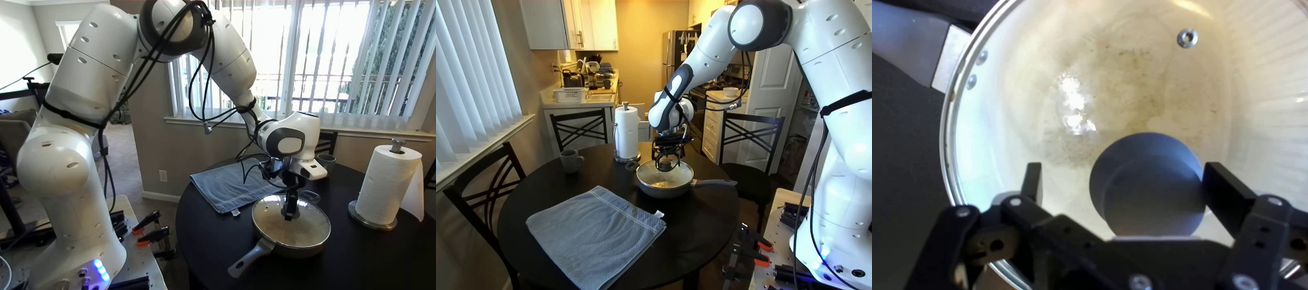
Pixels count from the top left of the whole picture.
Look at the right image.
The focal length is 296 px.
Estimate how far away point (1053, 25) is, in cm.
23.8
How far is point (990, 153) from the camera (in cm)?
24.7
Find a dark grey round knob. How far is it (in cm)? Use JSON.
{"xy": [1148, 183], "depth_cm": 15.3}
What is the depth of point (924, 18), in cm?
18.7
